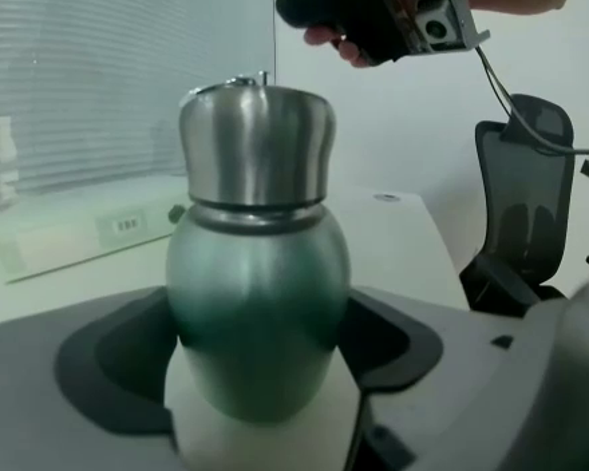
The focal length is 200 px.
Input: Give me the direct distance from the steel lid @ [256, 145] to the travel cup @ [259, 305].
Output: 57 millimetres
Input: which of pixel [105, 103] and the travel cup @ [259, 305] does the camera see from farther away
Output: pixel [105, 103]
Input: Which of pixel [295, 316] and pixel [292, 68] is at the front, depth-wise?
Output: pixel [295, 316]
